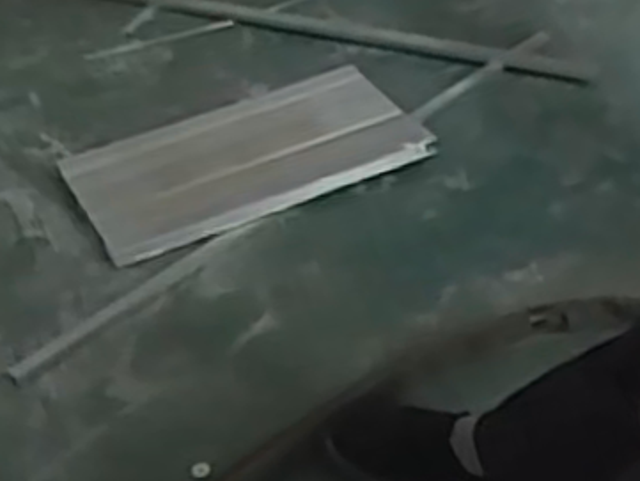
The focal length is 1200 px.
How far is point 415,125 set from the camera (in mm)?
1681

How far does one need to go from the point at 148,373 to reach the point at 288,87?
0.581m

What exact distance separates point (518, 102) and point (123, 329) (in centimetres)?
70.3

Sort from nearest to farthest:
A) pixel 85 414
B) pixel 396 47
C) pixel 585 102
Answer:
1. pixel 85 414
2. pixel 585 102
3. pixel 396 47

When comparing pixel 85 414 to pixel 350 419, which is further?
pixel 85 414

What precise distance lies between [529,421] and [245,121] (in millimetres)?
873

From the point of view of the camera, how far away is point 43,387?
52.90 inches

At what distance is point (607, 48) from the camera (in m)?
1.914

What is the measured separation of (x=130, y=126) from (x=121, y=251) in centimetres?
28.1

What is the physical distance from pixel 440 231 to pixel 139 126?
482 mm

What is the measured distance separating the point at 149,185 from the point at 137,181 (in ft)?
0.064

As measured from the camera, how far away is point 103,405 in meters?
1.332

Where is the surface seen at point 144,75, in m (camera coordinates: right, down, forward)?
(-0.275, -0.259, 1.911)

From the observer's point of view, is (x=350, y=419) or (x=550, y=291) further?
(x=550, y=291)

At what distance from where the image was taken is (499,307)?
1.420 metres

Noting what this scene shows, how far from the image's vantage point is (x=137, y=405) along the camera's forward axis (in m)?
1.332

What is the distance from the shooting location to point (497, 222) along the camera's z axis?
1.554 metres

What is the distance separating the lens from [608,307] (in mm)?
1305

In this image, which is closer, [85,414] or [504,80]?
[85,414]

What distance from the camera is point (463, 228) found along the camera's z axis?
1550mm

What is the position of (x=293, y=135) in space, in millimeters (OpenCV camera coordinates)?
(-37, -145, 1683)

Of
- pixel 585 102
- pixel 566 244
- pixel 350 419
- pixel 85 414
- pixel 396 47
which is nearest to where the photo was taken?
pixel 350 419

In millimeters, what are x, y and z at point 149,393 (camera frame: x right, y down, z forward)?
(-190, 171, 1351)
